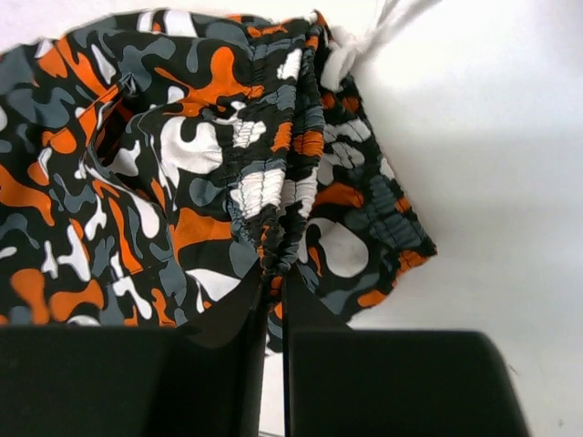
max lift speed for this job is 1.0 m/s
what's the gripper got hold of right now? it looks like it's pinching a piece of patterned fabric, probably a garment.
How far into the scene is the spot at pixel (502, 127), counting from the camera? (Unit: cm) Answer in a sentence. It's 20.1 centimetres away.
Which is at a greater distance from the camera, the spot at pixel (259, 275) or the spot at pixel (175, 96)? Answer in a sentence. My answer is the spot at pixel (175, 96).
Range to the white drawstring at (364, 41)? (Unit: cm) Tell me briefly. 20.2 centimetres.
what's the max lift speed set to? the max lift speed is set to 1.0 m/s.
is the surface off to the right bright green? no, the surface on the right is white or very pale grey.
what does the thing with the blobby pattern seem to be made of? it seems to be made of a thin, soft woven cloth.
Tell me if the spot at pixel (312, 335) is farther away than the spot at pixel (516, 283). no
